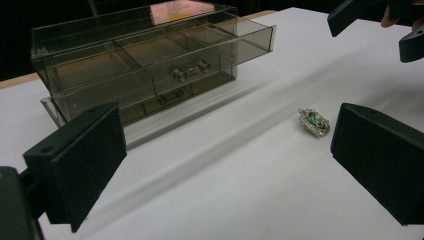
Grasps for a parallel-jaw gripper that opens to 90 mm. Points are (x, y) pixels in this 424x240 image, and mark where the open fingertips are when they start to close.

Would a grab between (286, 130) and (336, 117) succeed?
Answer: Yes

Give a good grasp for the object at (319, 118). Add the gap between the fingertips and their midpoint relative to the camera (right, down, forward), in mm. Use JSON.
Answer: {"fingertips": [[288, 139], [332, 112]], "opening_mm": 79, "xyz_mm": [116, 5, 252]}

